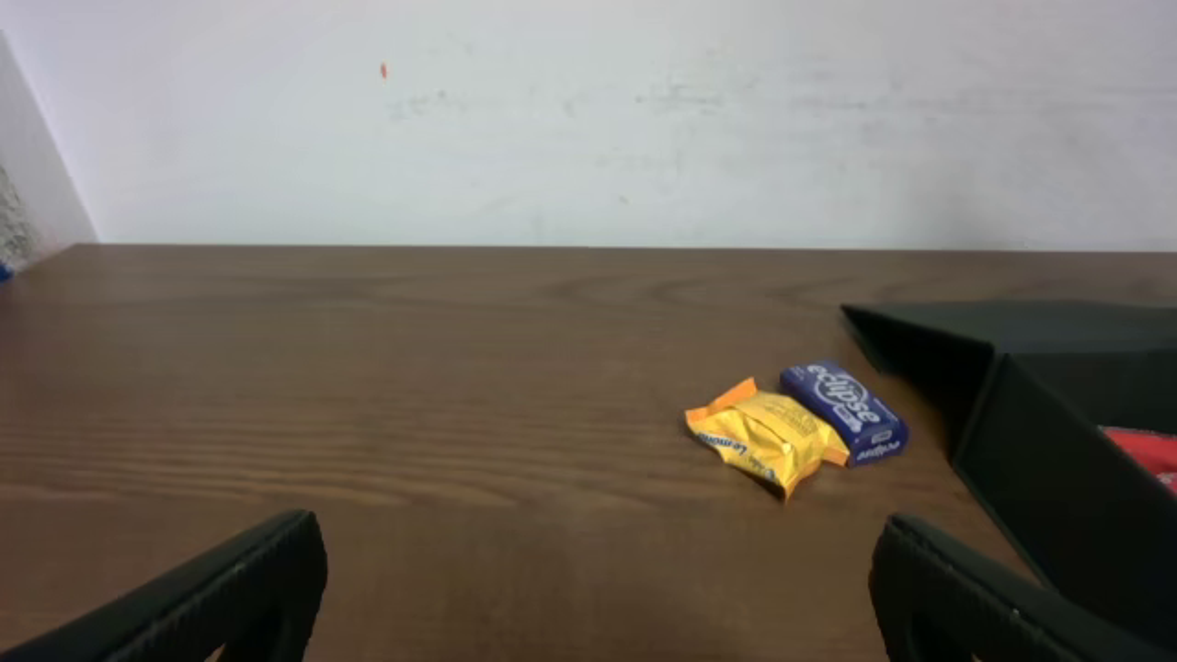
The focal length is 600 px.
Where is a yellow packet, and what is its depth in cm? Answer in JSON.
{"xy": [762, 431], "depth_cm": 33.2}
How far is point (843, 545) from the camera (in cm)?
29.8
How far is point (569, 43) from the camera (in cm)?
51.9
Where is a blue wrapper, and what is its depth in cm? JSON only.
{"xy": [819, 385], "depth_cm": 37.0}
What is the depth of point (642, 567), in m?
0.287
